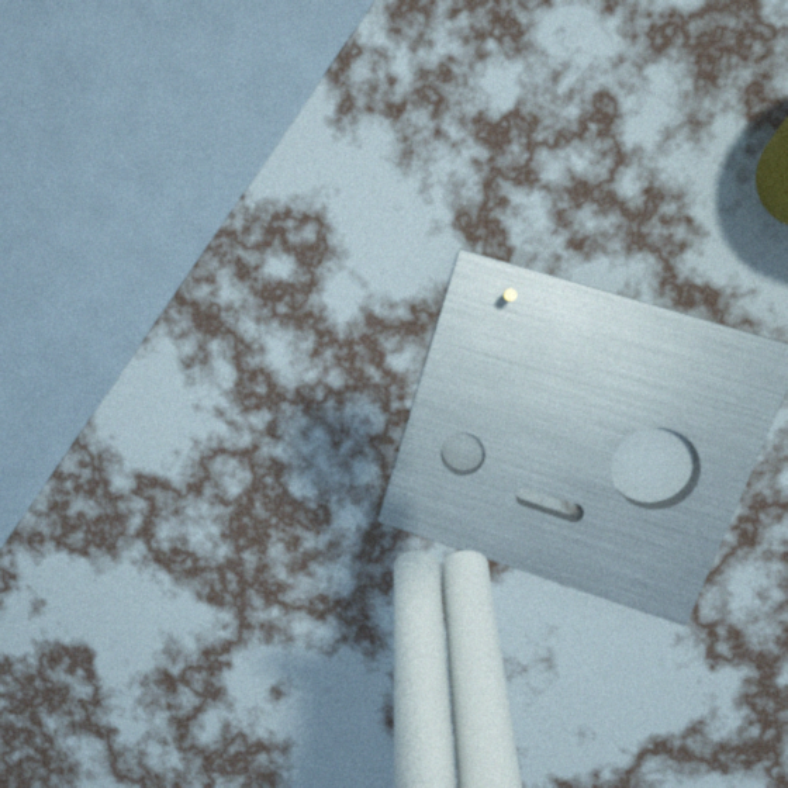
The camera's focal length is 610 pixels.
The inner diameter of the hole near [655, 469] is 46 mm.
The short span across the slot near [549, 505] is 11 mm.
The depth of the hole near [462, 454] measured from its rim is 11 mm.
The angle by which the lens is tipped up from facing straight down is 13 degrees.
